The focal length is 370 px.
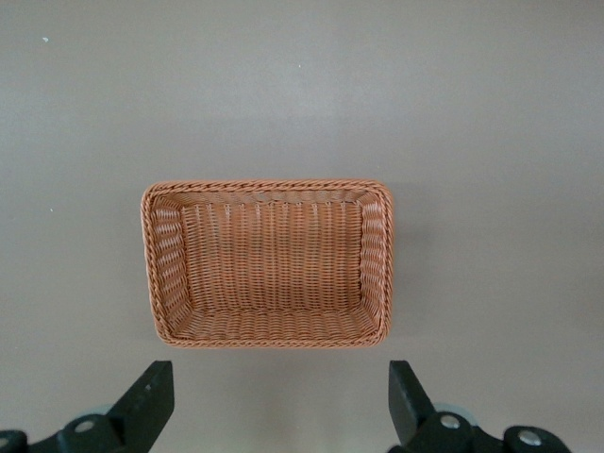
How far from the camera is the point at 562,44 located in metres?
0.499

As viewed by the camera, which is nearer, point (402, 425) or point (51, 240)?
point (402, 425)

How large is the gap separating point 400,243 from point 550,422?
1.338 ft

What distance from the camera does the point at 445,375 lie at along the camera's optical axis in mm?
596

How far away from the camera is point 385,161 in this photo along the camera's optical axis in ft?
1.748

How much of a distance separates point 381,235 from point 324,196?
0.317 ft

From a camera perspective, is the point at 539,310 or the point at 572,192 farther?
the point at 539,310

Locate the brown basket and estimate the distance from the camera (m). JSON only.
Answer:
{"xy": [263, 187], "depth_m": 0.481}

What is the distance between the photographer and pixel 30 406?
2.021ft

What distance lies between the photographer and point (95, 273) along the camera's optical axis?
571 millimetres

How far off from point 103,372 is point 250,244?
33.5 cm

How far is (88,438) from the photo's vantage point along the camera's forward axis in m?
0.098

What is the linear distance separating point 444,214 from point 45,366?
2.262 feet

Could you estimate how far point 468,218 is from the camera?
547mm

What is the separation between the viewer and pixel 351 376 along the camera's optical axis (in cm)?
59.9

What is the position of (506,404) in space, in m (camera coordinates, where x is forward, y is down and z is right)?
(0.605, 0.290, 0.336)

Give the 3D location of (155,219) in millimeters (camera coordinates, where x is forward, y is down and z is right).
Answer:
(500, -15, -205)
